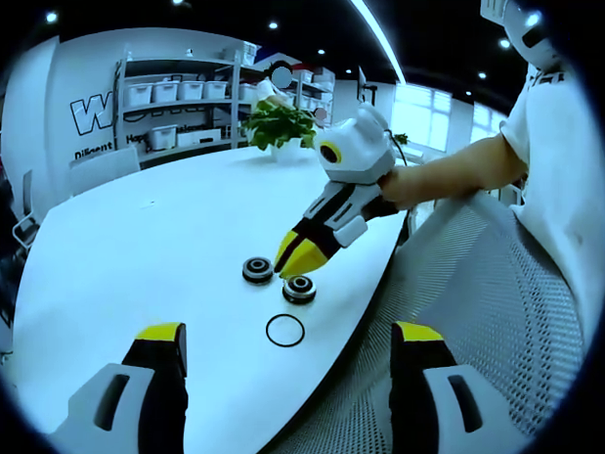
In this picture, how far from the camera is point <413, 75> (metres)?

3.71 m

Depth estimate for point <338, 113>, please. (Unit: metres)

5.24 m

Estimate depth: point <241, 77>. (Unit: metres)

2.54 m

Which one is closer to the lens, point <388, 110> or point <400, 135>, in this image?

Point <400, 135>

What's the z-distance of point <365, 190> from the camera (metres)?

0.20 m

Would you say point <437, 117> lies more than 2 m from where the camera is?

Yep

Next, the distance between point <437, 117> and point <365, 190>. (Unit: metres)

5.95 m

